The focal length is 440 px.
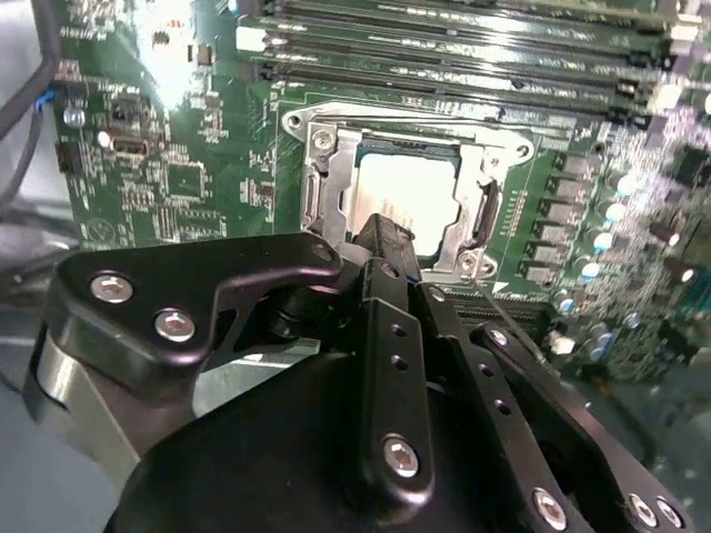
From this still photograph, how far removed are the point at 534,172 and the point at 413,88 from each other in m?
0.065

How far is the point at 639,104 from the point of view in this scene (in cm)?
16.4

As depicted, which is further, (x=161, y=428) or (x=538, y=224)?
(x=538, y=224)

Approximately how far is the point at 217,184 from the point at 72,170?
2.36 inches

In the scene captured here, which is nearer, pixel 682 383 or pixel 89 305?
pixel 89 305

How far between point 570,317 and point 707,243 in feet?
0.218

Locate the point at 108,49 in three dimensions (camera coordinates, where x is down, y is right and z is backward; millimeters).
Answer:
(-82, -94, -166)

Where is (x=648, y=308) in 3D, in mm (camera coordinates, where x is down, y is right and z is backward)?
(23, 151, -223)

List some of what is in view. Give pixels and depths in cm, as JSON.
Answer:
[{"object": "metal-framed socket", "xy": [324, 192], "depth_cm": 18.6}, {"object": "cpu", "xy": [408, 187], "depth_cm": 18.3}, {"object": "green motherboard", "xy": [168, 167], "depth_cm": 18.8}]

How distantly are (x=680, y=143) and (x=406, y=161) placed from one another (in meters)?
0.117

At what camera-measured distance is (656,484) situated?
8.7 cm

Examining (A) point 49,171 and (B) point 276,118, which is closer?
(B) point 276,118

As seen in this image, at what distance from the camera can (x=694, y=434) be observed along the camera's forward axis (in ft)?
0.624

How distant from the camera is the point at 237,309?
3.67 inches

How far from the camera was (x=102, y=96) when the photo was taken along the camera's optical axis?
17.3cm

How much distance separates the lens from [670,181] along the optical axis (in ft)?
0.627

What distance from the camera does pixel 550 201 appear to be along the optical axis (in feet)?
0.627

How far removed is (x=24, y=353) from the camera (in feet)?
0.705
